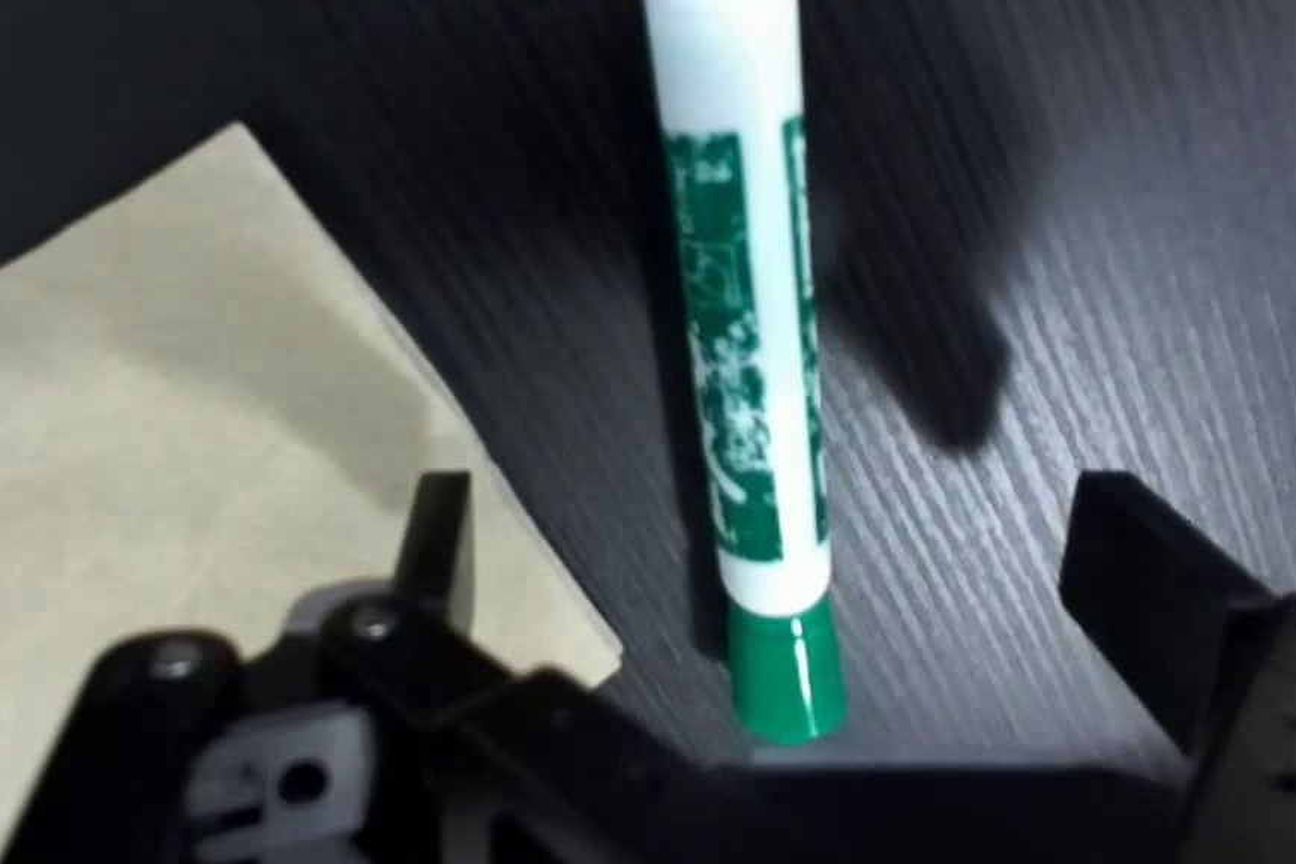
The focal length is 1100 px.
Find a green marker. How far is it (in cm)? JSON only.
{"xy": [747, 345], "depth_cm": 14.8}
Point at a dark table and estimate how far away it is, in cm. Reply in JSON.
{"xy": [1181, 206], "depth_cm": 16.2}
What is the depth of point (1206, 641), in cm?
12.7
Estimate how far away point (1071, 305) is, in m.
0.168
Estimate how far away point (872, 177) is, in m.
0.158
